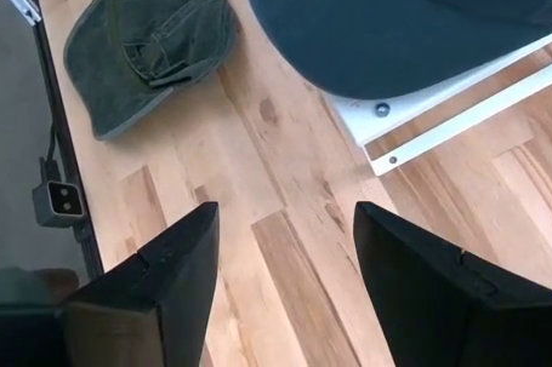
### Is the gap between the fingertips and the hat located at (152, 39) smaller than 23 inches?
Yes

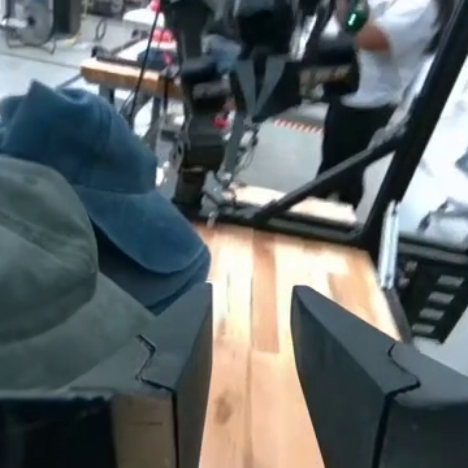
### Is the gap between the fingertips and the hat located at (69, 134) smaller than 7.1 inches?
No

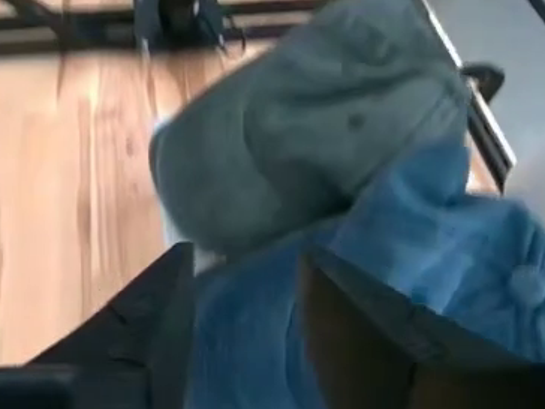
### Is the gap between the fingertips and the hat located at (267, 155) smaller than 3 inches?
No

